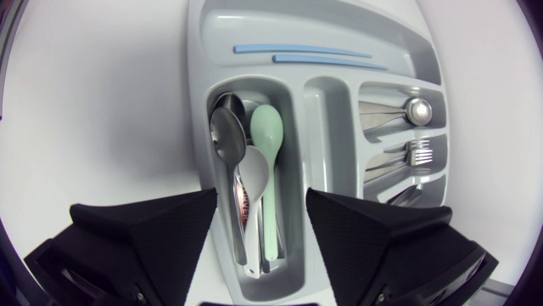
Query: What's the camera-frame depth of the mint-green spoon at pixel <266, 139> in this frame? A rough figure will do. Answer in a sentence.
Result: From the viewpoint of this photo, the mint-green spoon at pixel <266, 139> is 14 centimetres away.
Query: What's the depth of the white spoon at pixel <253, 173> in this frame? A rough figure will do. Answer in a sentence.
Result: From the viewpoint of this photo, the white spoon at pixel <253, 173> is 15 centimetres away.
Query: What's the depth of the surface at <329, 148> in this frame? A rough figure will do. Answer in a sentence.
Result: From the viewpoint of this photo, the surface at <329, 148> is 17 centimetres away.
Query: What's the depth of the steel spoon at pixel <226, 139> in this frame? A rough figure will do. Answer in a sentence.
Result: From the viewpoint of this photo, the steel spoon at pixel <226, 139> is 13 centimetres away.
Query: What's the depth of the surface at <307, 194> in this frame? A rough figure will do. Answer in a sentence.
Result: From the viewpoint of this photo, the surface at <307, 194> is 11 centimetres away.
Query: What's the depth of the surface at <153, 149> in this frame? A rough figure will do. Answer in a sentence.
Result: From the viewpoint of this photo, the surface at <153, 149> is 14 centimetres away.
